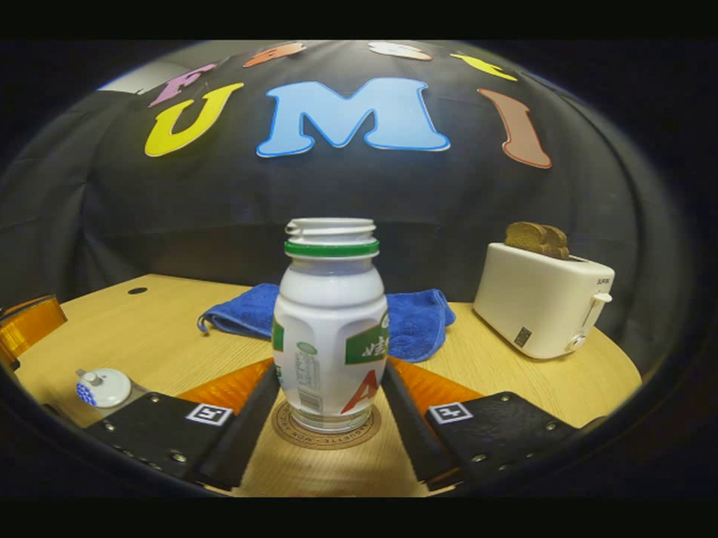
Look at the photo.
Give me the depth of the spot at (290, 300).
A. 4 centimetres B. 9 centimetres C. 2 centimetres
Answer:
B.
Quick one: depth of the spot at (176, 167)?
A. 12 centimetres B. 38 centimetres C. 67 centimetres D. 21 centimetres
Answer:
B.
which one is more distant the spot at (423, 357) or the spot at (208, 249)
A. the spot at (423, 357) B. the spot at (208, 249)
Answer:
B.
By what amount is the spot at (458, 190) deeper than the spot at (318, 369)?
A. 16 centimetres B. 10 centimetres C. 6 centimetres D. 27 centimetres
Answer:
D.
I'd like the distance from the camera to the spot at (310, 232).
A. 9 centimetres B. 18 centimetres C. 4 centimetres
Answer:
A.
